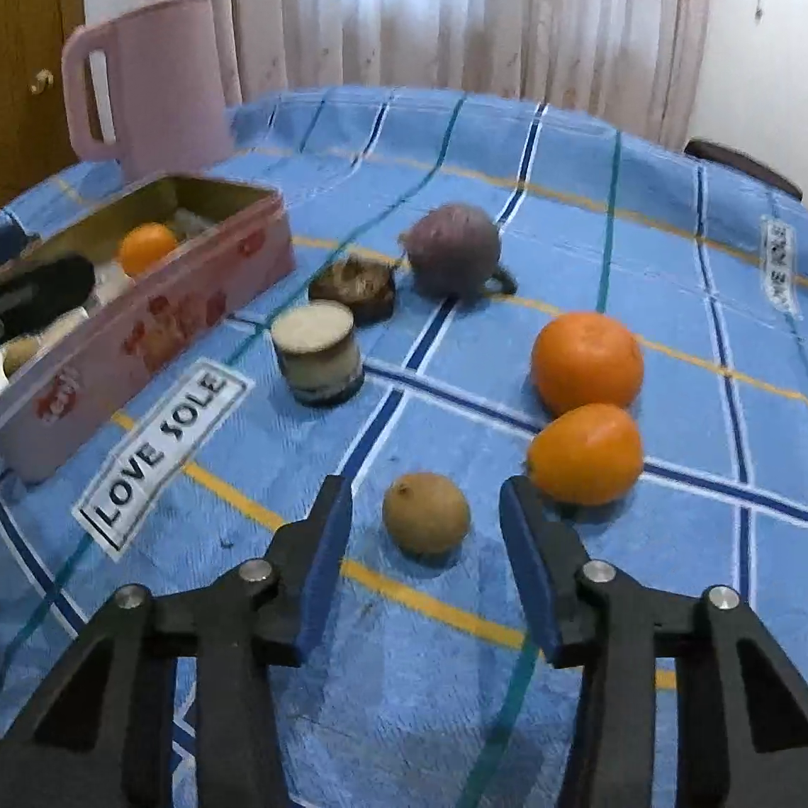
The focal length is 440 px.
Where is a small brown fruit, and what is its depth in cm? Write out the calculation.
Position in the image: (427, 514)
Endpoints: (393, 482), (459, 549)
Size in the image = sqrt((459 - 393)^2 + (549 - 482)^2) = 94 px
Actual size: about 2.8 cm
Distance from the camera = focal length * actual size / size in the image = 440 * 2.8 / 94 = 13.1 cm
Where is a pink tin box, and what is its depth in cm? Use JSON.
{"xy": [149, 341], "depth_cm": 17.3}
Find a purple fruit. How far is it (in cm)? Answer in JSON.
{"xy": [453, 249], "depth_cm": 19.8}
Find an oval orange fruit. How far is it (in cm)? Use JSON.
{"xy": [585, 454], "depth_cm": 12.7}
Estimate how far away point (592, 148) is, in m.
0.315
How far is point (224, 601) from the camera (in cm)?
6.4
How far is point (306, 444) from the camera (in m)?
0.158
